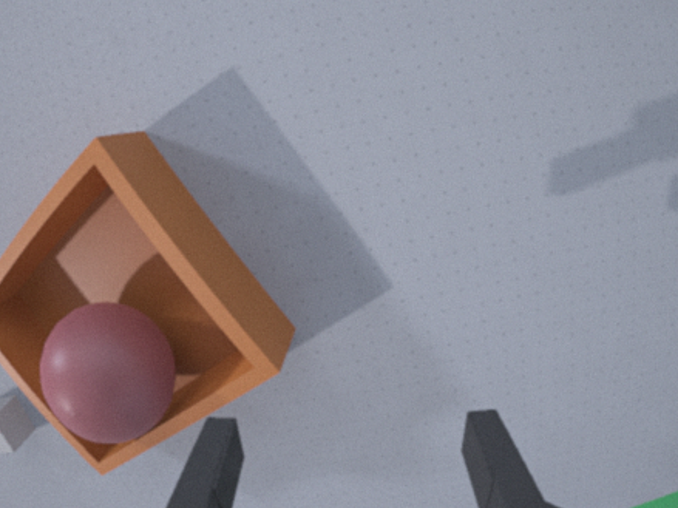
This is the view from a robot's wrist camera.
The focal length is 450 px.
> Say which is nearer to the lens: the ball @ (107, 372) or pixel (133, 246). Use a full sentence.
In the depth comparison of the ball @ (107, 372) and pixel (133, 246), the closer one is the ball @ (107, 372).
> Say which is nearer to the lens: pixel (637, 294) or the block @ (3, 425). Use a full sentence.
In the depth comparison of pixel (637, 294) and the block @ (3, 425), the closer one is pixel (637, 294).
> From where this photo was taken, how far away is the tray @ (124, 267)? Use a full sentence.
Looking through the camera, the tray @ (124, 267) is about 20.9 cm away.
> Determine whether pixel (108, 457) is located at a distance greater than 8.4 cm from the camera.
yes
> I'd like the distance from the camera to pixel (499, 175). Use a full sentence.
Pixel (499, 175) has a depth from the camera of 18.5 cm.
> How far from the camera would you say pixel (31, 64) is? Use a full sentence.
Pixel (31, 64) sits 18.3 cm from the camera.
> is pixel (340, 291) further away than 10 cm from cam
yes
